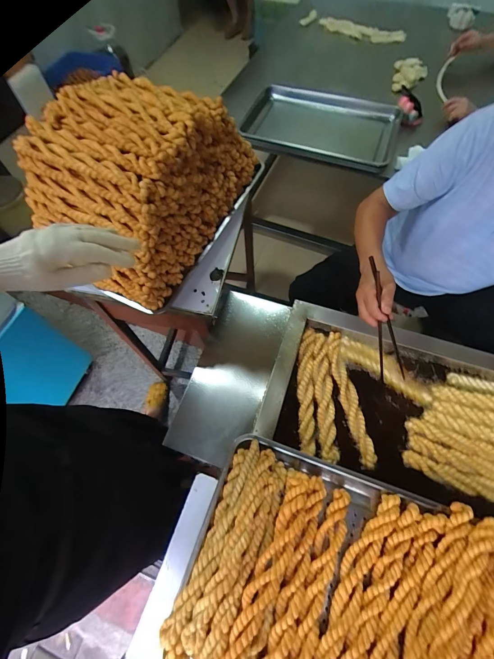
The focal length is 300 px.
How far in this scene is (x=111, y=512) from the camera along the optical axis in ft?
2.020

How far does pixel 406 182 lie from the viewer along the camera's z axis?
743 mm

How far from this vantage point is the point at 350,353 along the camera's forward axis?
0.812 meters

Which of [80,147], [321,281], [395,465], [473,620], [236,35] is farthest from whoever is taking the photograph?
[236,35]

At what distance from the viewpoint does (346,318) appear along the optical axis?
2.747ft

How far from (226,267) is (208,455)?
470 mm

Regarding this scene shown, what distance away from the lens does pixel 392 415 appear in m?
0.744

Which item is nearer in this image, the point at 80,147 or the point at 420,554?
the point at 420,554

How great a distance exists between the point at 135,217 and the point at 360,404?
0.658 metres

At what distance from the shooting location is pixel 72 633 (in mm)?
1157

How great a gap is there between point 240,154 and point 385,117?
2.674 ft

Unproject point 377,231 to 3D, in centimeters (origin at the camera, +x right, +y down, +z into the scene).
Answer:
(33.4, -24.9, 77.4)

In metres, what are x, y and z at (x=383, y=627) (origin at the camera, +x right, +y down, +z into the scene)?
(0.220, 0.482, 0.491)

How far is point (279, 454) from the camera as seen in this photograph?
0.622 meters

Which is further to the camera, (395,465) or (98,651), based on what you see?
(98,651)

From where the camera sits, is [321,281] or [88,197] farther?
[321,281]

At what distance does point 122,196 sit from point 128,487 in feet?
2.005

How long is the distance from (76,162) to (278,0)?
5.922ft

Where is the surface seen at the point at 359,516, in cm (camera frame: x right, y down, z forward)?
(21.4, 35.8, 58.0)

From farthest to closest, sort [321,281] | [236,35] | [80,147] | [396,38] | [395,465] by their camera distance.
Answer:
[236,35], [396,38], [321,281], [395,465], [80,147]

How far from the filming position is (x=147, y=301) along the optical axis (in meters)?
0.692

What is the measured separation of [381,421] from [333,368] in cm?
16.6

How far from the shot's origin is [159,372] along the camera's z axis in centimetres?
140.4
